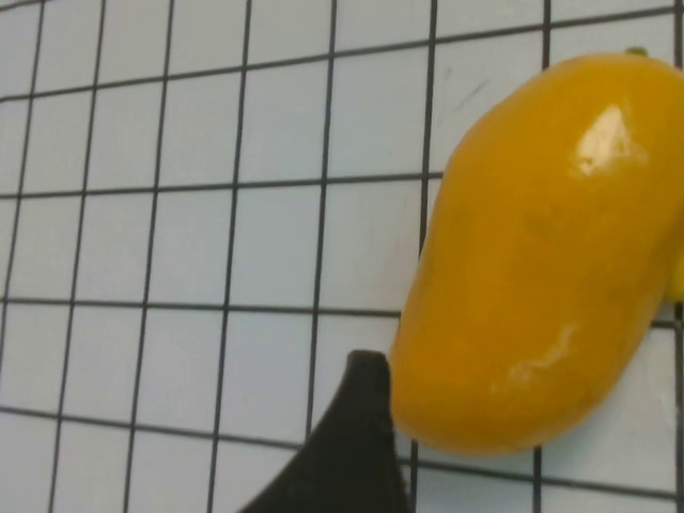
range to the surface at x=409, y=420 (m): 0.18
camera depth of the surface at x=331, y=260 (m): 0.24
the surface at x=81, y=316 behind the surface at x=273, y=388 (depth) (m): 0.05
